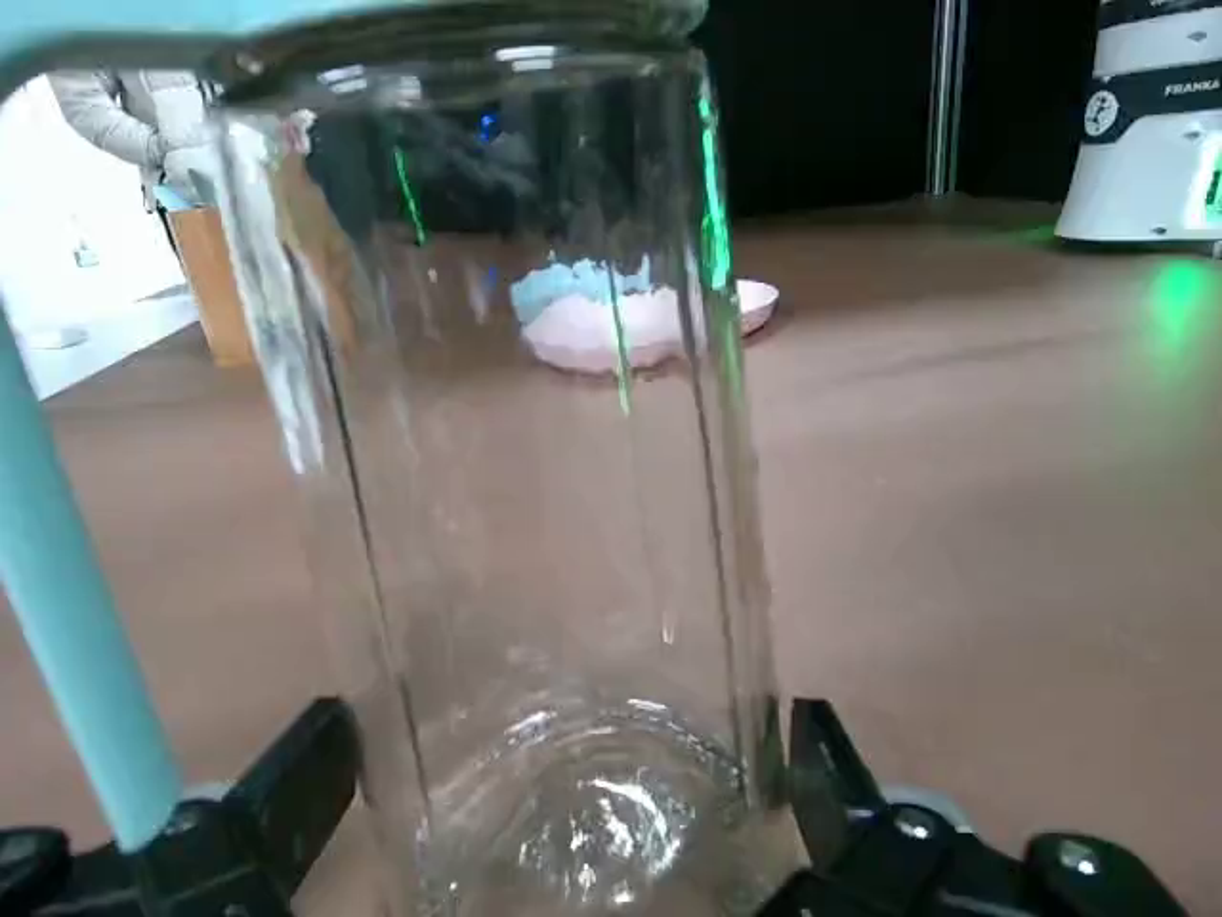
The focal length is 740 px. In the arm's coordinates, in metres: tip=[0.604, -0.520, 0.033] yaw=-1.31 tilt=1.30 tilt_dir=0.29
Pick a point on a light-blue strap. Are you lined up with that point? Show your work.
Light-blue strap: at (52, 581)
Going straight down, the gripper lands at: (575, 709)
Gap right in the picture ≈ -0.050 m
Gap up in the picture ≈ -0.049 m (measured in the arm's xy plane; from this camera angle, the point appears above the landing spot)
Picture right, in the arm's axes = (cos(yaw), sin(yaw)) = (cos(-1.31), sin(-1.31)) = (0.258, -0.966)
Picture up, in the arm's axes = (-sin(yaw), cos(yaw)) = (0.966, 0.258)
Move = gap right × picture right + gap up × picture up = -0.050 × (0.258, -0.966) + (-0.049) × (0.966, 0.258) = (-0.060, 0.036) m
Target = tip + move = (0.604, -0.520) + (-0.060, 0.036) = (0.544, -0.484) m
Length of the move = √((-0.060)² + 0.036²) = 0.070 m
Lined up (within 0.02 m)? 0.070 ≥ 0.02, so no
